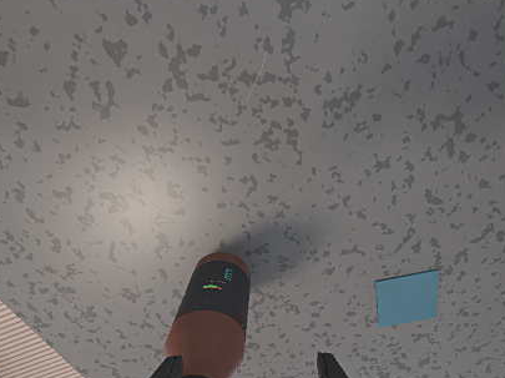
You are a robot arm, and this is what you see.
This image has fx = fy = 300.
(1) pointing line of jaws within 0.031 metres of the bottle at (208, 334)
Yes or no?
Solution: no
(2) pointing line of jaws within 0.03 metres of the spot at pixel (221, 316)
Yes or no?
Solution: no
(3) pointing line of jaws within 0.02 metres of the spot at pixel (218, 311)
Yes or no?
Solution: no
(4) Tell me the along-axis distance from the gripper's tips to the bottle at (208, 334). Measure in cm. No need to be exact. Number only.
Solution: 5
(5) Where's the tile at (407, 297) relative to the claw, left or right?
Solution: right
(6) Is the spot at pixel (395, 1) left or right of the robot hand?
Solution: right
